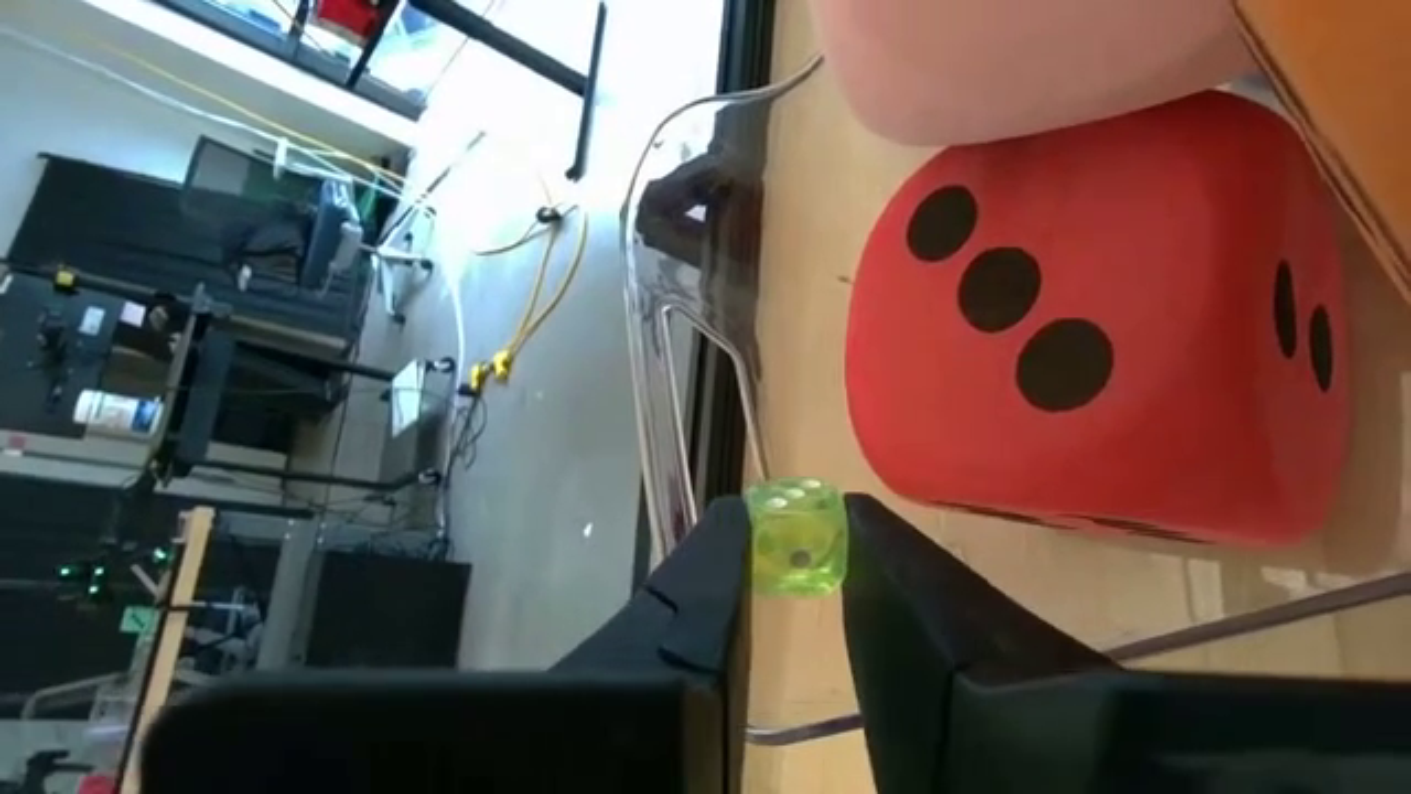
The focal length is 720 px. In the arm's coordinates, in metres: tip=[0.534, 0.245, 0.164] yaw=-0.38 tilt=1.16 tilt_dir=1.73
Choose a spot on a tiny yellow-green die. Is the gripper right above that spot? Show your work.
Tiny yellow-green die: at (796, 537)
Where the gripper would land: (1151, 653)
Error right in the image ≈ 0.009 m (as if seen from straight overhead; perspective puts the point's pixel left of the landing spot)
Error up in the image ≈ -0.005 m (as if seen from straight overhead; perspective puts the point's pixel above the landing spot)
Image right, in the arm's axes = (cos(yaw), sin(yaw)) = (cos(-0.38), sin(-0.38)) = (0.929, -0.371)
Image up, in the arm's axes = (-sin(yaw), cos(yaw)) = (0.371, 0.929)
Move = error right × image right + error up × image up = 0.009 × (0.929, -0.371) + (-0.005) × (0.371, 0.929) = (0.007, -0.008) m
Goal = tip + move = (0.534, 0.245) + (0.007, -0.008) = (0.541, 0.237) m
Distance to move = √(0.007² + (-0.008)²) = 0.011 m
Lined up (within 0.02 m)? 0.011 < 0.02, so yes
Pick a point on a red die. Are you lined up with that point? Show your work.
Red die: at (1103, 331)
Where the gripper would land: (1151, 653)
Error right in the image ≈ 0.040 m (as if seen from straight overhead; perspective puts the point's pixel left of the landing spot)
Error up in the image ≈ 0.034 m
Image right, in the arm's axes = (cos(yaw), sin(yaw)) = (cos(-0.38), sin(-0.38)) = (0.929, -0.371)
Image up, in the arm's axes = (-sin(yaw), cos(yaw)) = (0.371, 0.929)
Move = error right × image right + error up × image up = 0.040 × (0.929, -0.371) + 0.034 × (0.371, 0.929) = (0.050, 0.017) m
Goal = tip + move = (0.534, 0.245) + (0.050, 0.017) = (0.584, 0.262) m
Distance to move = √(0.050² + 0.017²) = 0.053 m
Lined up (within 0.02 m)? 0.053 ≥ 0.02, so no
